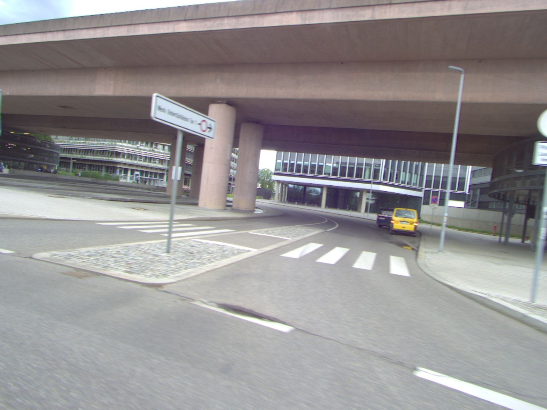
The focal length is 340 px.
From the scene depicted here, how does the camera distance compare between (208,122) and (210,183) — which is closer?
(208,122)

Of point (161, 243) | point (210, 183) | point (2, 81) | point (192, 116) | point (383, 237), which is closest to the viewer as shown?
point (192, 116)

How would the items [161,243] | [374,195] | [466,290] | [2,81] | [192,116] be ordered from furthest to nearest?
1. [374,195]
2. [2,81]
3. [161,243]
4. [192,116]
5. [466,290]

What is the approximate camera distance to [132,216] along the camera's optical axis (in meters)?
15.6

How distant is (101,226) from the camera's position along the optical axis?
1170 cm

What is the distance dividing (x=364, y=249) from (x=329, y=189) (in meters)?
64.9

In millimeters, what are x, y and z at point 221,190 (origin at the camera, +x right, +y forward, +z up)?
(-3760, 25163, 1008)

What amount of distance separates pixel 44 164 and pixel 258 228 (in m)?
67.4

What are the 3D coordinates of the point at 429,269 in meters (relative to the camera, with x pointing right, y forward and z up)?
(4.81, 10.30, -1.91)

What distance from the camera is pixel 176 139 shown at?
45386 millimetres

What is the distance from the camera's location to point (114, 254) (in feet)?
23.7

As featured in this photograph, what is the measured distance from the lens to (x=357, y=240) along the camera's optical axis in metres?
16.4

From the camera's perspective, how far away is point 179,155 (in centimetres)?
4543

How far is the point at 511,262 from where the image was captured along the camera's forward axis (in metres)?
14.5

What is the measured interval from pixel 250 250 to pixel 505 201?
2912 cm

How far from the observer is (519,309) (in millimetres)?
5771

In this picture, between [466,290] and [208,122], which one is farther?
[208,122]

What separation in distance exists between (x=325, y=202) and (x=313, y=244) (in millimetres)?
57959

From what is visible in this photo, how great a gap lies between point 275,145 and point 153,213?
86.8 feet

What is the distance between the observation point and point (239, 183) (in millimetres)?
29472

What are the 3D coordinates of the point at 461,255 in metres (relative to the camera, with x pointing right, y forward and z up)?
(8.38, 14.86, -2.17)

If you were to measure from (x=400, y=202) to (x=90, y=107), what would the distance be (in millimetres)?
57194

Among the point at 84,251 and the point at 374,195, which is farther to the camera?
the point at 374,195
